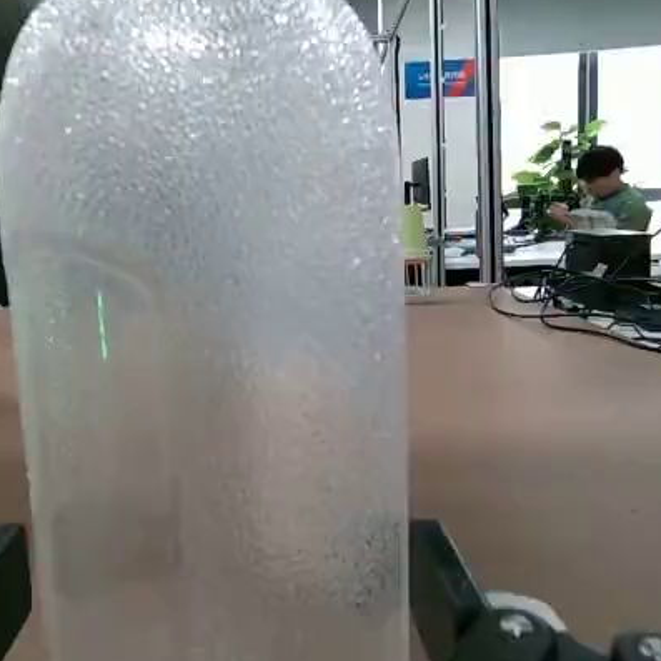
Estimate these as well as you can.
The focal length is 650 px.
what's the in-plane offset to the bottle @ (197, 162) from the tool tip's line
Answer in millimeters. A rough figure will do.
left: 2, up: 83
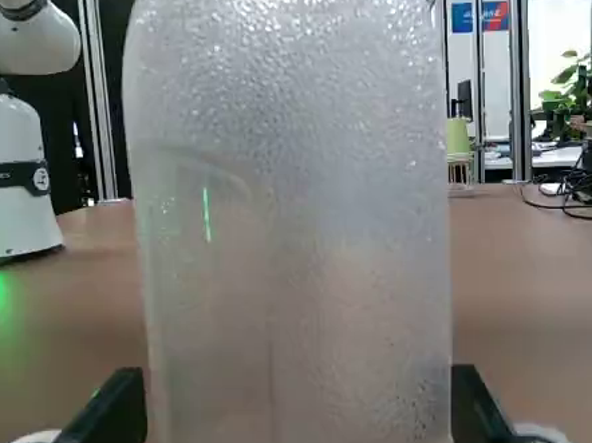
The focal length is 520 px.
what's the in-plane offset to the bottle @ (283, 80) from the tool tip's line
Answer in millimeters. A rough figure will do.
left: 2, up: 82
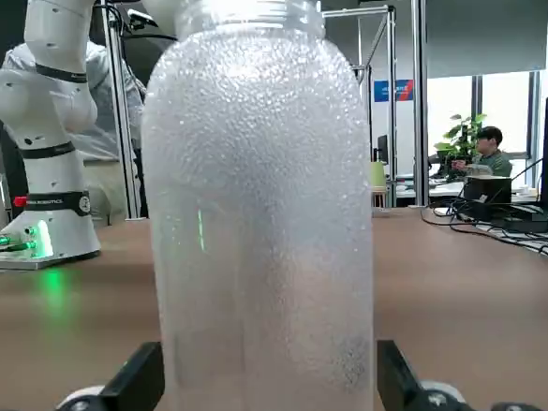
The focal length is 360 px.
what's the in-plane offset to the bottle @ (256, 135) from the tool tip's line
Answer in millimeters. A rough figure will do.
left: 3, up: 84
